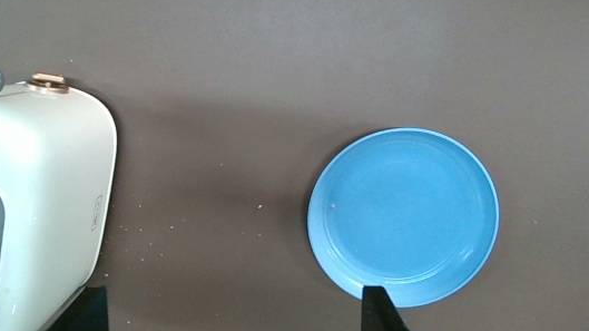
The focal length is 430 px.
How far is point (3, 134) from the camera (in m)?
0.31
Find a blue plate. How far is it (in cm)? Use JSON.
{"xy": [404, 210], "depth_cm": 47.1}
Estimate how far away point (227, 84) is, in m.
0.46
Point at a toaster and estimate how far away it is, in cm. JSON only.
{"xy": [20, 159], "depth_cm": 31.3}
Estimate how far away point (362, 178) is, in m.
0.47
